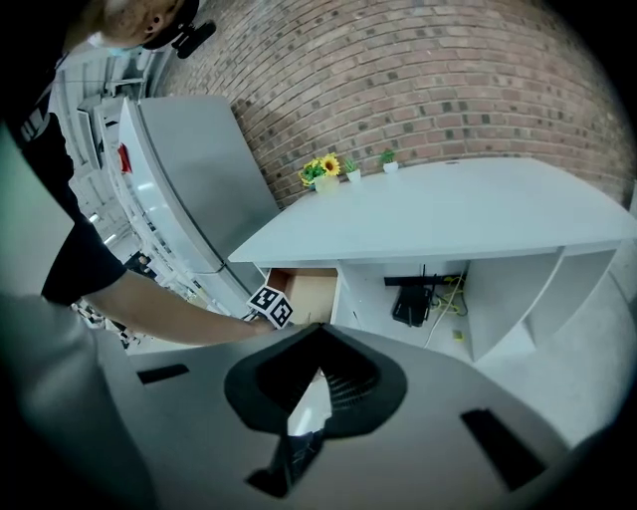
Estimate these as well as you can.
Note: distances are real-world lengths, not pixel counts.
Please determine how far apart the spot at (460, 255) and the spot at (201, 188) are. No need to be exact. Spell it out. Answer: Thirty-one inches.
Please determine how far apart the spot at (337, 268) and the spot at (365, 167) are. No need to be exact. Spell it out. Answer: Twenty-two inches.
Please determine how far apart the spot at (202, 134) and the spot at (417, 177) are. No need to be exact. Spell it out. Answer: Thirty-five inches.
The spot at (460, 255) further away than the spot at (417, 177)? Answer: Nope.
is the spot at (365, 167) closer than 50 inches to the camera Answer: Yep.
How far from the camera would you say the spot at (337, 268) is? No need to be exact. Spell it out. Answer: Fourteen inches.
